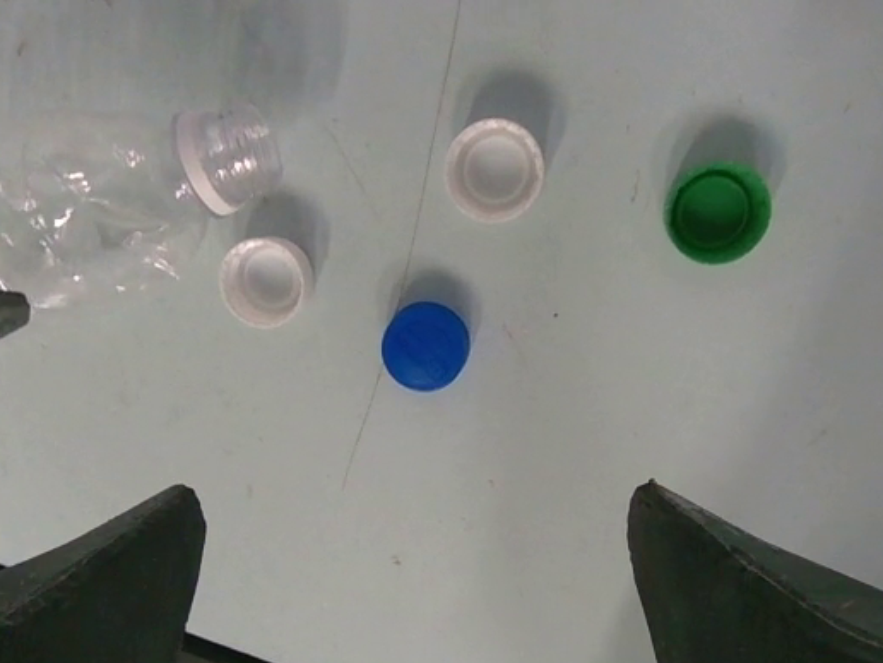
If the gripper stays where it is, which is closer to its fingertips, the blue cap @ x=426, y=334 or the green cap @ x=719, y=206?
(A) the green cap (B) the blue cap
B
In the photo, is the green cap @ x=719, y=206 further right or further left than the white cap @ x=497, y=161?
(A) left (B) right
B
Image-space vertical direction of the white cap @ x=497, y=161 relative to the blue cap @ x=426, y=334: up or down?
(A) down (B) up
B
